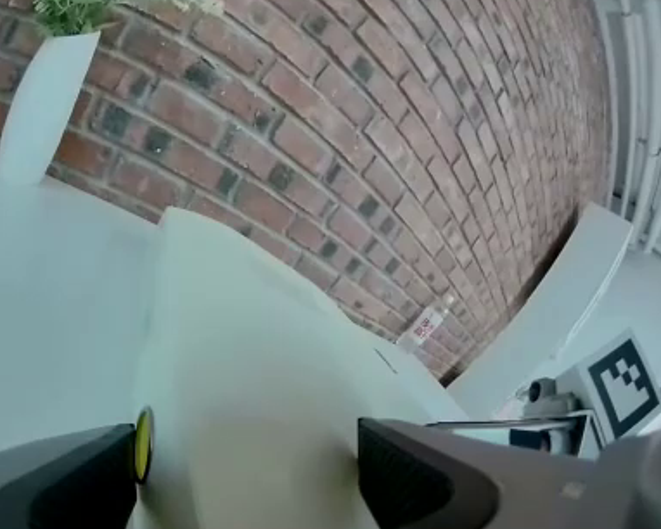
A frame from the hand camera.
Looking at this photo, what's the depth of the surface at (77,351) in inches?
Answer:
4.8in
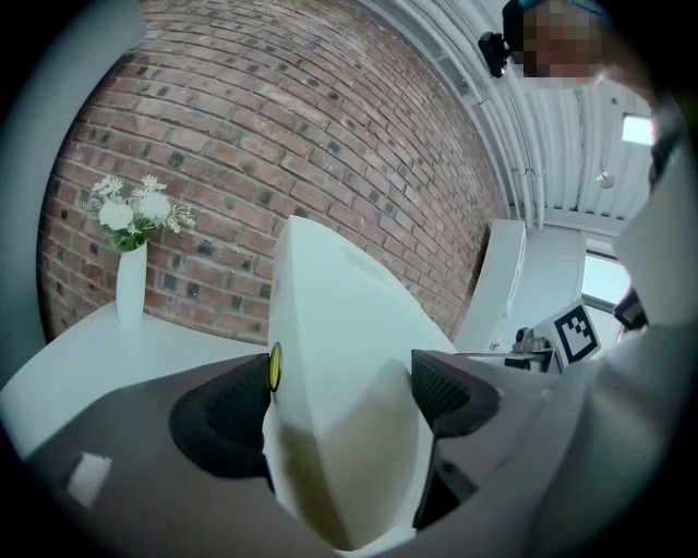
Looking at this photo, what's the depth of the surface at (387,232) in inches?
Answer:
23.4in
